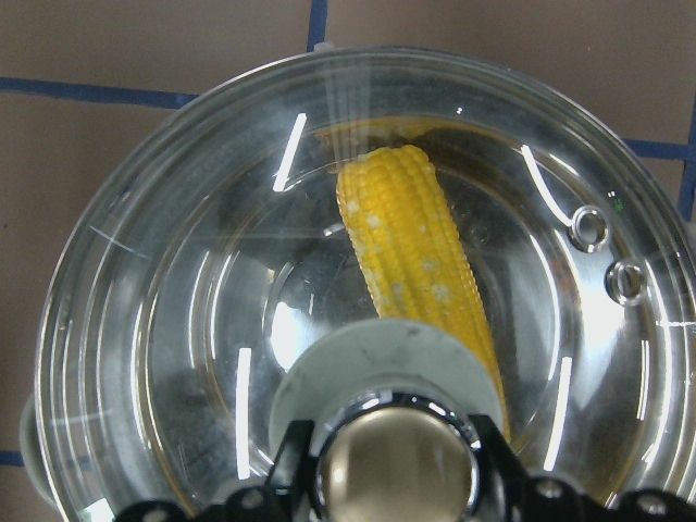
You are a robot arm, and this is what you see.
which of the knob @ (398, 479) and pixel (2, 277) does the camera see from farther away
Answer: pixel (2, 277)
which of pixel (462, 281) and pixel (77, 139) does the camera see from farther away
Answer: pixel (77, 139)
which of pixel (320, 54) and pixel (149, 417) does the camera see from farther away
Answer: pixel (149, 417)
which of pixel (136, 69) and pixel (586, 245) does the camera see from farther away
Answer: pixel (136, 69)
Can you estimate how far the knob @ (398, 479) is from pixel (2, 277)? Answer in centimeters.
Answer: 30.6
